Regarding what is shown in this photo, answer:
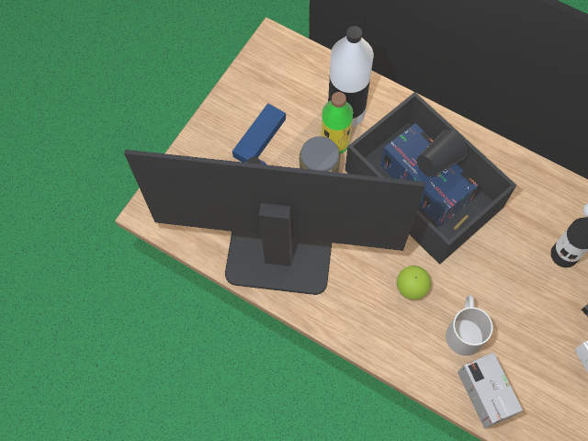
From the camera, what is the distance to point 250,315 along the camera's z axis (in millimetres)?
2553

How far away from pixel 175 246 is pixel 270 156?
0.298 meters

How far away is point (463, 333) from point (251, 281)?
1.499 feet

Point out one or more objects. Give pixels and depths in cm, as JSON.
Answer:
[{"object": "box", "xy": [439, 187], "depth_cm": 172.0}]

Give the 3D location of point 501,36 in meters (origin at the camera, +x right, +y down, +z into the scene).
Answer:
(0.495, -0.440, 1.948)

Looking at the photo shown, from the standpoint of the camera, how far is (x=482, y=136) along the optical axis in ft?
6.138

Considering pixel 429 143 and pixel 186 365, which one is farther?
pixel 186 365

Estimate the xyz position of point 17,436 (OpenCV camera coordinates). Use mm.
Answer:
(-819, 642, 2420)

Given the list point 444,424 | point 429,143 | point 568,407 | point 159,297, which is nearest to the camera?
point 568,407

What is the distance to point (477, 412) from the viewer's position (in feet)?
5.361

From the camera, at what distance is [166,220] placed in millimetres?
1661

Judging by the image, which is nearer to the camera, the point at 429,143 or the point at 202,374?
the point at 429,143

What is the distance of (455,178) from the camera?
1728 millimetres

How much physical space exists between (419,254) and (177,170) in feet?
1.988

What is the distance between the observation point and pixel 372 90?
191.9 centimetres

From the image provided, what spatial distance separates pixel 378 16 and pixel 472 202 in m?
0.629

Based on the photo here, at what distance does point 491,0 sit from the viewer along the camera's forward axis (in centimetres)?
186.2

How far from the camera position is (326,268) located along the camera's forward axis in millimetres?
1744
